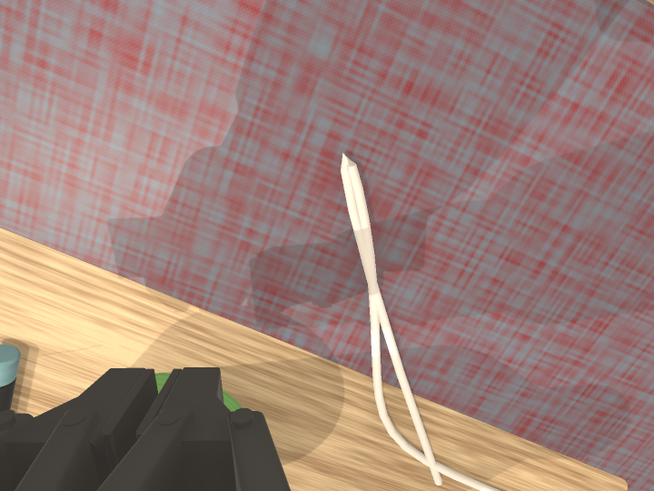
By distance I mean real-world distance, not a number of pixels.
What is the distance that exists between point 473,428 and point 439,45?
15.2 cm

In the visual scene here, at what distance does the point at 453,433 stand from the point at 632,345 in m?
0.08

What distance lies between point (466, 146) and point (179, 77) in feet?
0.30

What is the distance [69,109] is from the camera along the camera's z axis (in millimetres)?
125

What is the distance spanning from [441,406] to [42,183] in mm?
172

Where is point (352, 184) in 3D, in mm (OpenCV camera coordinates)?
(9, -20, 132)

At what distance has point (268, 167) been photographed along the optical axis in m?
0.13

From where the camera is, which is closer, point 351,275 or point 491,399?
point 351,275

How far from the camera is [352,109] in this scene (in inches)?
5.01

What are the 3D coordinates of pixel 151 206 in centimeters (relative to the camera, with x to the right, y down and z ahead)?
(-6.0, -1.3, 13.7)

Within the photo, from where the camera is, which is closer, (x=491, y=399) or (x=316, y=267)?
(x=316, y=267)

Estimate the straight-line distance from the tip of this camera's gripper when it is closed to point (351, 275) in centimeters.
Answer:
7.2

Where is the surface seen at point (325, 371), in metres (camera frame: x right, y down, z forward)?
(-0.001, 0.051, 0.162)

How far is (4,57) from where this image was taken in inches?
4.72

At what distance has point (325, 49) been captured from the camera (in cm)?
12.1

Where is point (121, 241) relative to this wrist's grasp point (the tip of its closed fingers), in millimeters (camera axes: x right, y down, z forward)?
(-30, -43, 33)

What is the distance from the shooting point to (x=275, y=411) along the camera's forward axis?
16.9 centimetres

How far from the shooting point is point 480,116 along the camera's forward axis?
129mm

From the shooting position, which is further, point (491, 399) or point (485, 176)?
point (491, 399)

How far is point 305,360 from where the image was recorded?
16.0 cm

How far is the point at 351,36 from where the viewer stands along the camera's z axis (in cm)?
12.0

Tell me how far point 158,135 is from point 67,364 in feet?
0.33

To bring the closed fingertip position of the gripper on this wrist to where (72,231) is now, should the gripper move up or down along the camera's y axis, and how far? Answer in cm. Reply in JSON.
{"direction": "up", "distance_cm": 4.7}

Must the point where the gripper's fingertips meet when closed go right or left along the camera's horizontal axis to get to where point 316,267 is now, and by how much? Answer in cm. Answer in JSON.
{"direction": "right", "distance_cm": 3.8}

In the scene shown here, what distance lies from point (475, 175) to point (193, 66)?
0.10 meters
